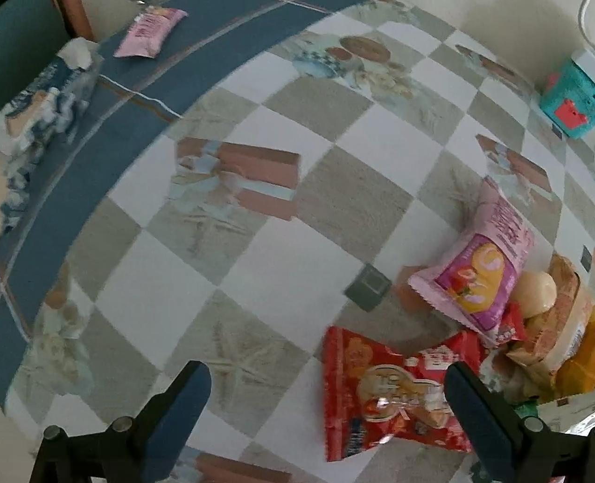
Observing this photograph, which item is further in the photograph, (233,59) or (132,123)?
(233,59)

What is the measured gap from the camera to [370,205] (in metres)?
0.180

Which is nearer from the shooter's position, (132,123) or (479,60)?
(132,123)

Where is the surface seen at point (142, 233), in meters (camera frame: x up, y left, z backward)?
(0.009, 0.102, -0.170)

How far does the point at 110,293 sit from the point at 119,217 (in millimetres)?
52

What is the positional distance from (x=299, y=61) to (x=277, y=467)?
1.019 ft

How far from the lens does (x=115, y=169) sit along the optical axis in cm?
18.6

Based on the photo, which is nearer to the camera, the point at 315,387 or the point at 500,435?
the point at 500,435

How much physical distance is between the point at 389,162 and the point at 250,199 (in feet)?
0.326

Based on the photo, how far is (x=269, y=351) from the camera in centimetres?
15.0

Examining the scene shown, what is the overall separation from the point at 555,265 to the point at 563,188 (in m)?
0.123

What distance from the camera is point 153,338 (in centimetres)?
15.0

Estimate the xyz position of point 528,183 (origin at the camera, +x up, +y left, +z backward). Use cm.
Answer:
(6.3, -20.7, -19.6)

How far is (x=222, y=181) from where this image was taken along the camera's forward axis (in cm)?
18.2

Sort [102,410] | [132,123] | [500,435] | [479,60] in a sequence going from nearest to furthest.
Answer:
[500,435]
[102,410]
[132,123]
[479,60]

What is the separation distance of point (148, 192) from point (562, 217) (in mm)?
355

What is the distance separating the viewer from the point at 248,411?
5.44 inches

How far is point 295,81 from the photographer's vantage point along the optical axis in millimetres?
215

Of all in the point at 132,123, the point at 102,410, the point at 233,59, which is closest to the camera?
the point at 102,410

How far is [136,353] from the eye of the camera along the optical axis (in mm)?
146

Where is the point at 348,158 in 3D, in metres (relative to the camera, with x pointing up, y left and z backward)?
(0.058, -0.034, -0.191)

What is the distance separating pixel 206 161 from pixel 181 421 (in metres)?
0.162

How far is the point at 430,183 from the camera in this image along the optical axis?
0.188m
